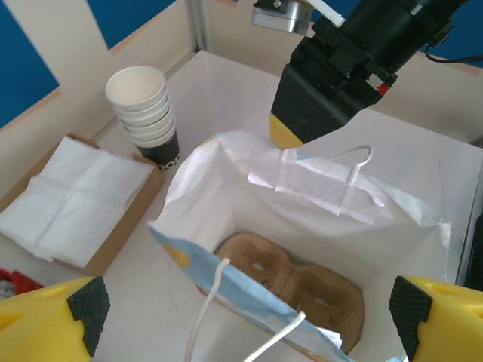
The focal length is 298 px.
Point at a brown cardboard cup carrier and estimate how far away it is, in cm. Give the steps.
Pixel: (302, 287)
Endpoints: (237, 233), (362, 327)
Size in the image = √((362 − 237)² + (327 − 233)²) = 156 px
True size ≈ 21.0 cm
Distance = focal length × true size / size in the image = 298 × 21.0 / 156 = 40.1 cm
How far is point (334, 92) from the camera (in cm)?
20.6
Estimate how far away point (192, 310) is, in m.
0.444
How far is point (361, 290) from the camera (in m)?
0.408
